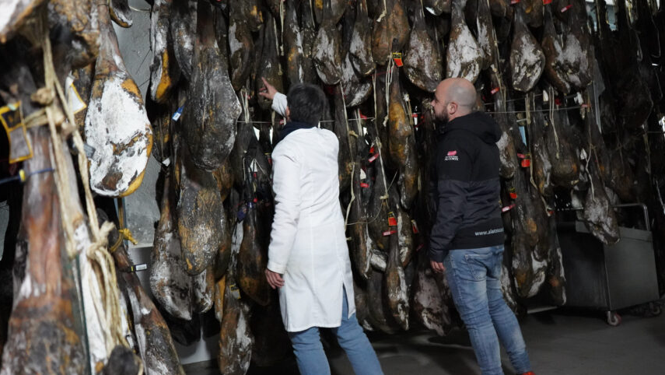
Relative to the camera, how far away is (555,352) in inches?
171

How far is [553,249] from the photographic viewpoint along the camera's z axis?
4.62 meters

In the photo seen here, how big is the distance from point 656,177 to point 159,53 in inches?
191

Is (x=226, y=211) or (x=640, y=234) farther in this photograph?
(x=640, y=234)

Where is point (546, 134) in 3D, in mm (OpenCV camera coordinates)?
(1543, -379, 4482)

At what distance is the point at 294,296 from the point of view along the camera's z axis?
2.85m

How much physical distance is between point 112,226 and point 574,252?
4.85m

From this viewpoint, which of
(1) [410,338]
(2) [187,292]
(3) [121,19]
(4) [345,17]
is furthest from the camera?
(1) [410,338]

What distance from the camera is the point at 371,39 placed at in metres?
3.80

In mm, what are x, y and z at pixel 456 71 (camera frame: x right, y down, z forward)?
(787, -731, 3930)

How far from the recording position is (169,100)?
3033 mm

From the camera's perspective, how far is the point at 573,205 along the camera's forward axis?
5.06 metres

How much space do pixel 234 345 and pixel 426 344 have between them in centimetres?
187

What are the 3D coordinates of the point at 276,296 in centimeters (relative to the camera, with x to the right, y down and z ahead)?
(-33, 64, 364)

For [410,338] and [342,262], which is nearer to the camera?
[342,262]

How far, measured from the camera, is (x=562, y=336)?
482 cm

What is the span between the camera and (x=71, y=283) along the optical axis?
1109 millimetres

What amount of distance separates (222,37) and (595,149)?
313 cm

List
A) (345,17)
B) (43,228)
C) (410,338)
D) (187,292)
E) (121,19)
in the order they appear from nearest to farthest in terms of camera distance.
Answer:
(43,228) < (121,19) < (187,292) < (345,17) < (410,338)

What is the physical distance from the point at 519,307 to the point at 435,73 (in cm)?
198

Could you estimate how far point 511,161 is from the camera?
407 cm

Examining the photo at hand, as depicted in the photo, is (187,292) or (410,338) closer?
(187,292)

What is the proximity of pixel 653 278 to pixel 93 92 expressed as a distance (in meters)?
5.17
